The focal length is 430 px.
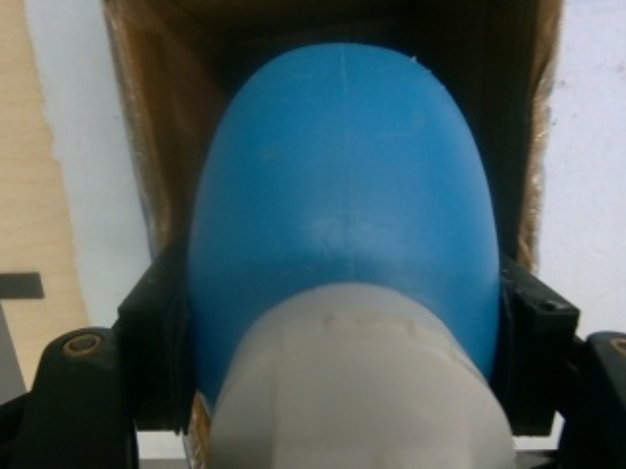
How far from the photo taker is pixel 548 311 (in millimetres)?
77

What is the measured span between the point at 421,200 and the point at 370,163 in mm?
11

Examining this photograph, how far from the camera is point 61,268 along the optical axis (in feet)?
0.99

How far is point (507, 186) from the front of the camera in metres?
0.11

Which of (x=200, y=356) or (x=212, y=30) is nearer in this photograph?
(x=200, y=356)

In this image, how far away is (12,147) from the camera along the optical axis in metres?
0.28

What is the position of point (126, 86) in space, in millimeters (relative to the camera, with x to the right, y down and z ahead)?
(-45, -35, 98)

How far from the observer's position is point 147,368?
72mm

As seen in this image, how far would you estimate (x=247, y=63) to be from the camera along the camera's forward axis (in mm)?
242

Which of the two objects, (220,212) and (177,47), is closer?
(220,212)

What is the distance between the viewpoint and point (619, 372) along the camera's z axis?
6.4 cm

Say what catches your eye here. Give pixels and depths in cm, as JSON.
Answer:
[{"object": "blue bottle", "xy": [341, 196], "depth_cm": 7.3}]

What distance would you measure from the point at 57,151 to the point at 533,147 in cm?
27.8

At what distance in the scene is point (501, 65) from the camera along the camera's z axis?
11.4cm

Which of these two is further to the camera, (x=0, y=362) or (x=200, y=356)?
(x=0, y=362)

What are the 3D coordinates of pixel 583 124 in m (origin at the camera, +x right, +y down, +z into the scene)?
(0.159, -0.065, 0.261)

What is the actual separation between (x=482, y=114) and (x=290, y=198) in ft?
0.27

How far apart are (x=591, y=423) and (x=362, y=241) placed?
0.04 metres
